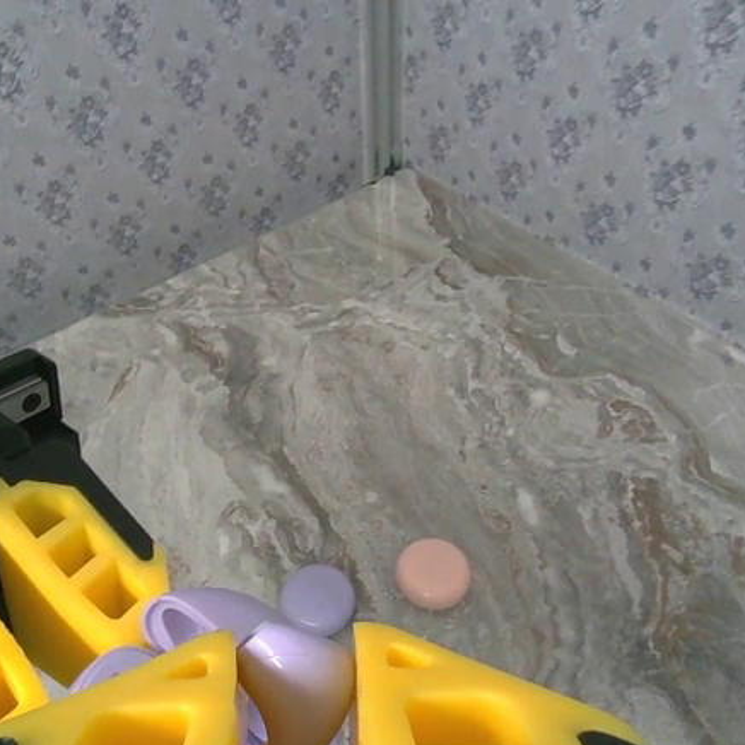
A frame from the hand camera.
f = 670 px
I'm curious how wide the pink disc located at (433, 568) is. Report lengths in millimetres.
Around 48 millimetres across.
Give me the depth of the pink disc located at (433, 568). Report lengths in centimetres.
That's 44.1 centimetres.
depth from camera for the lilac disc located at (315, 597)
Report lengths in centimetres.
I'd estimate 43.6 centimetres.
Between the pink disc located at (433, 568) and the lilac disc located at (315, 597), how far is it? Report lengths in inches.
Just about 3.2 inches.
